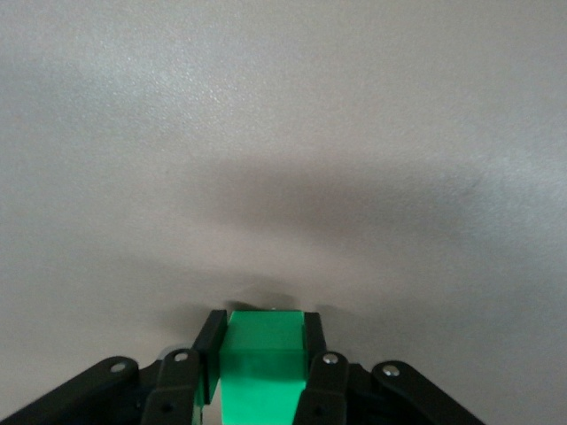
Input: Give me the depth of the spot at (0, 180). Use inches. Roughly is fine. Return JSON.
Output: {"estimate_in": 6}
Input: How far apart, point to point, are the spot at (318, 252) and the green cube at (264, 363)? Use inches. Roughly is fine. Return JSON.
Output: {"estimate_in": 2}
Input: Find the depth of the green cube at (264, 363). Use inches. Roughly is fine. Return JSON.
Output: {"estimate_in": 5}
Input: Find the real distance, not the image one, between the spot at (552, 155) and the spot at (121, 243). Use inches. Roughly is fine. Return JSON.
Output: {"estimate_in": 8}
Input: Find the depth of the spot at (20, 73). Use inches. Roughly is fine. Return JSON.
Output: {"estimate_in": 6}
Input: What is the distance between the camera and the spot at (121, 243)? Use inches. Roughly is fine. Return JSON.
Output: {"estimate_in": 6}
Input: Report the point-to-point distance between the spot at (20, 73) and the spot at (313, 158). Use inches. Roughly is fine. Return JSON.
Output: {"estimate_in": 5}
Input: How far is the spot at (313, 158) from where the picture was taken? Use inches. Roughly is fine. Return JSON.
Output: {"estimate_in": 6}
